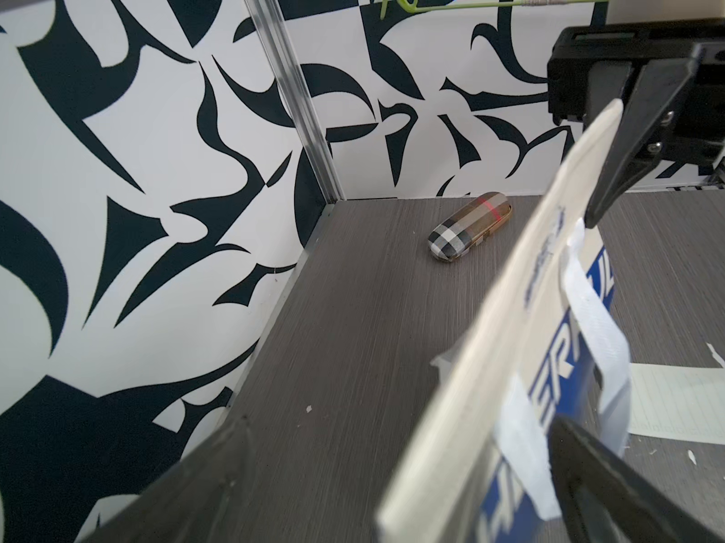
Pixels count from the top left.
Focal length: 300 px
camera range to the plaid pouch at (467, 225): 46.1 cm.
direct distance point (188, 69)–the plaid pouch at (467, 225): 41.0 cm.
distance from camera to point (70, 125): 28.3 cm.
